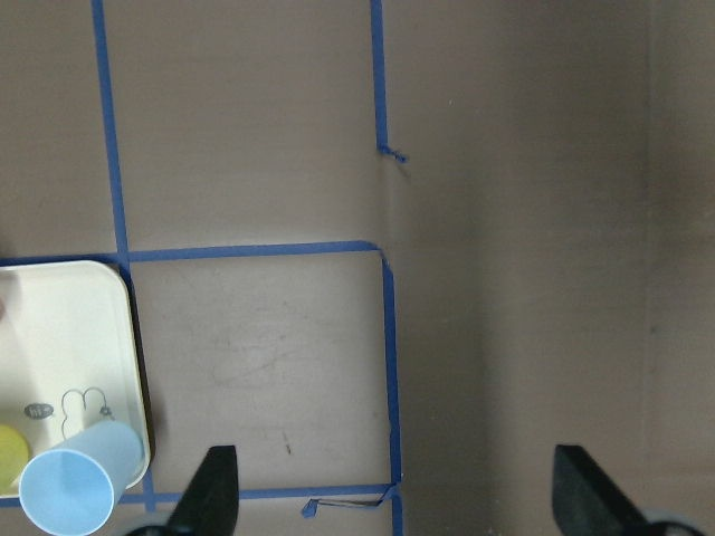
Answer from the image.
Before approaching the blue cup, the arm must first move 10in left and 6in down.
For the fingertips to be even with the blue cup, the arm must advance 11in.
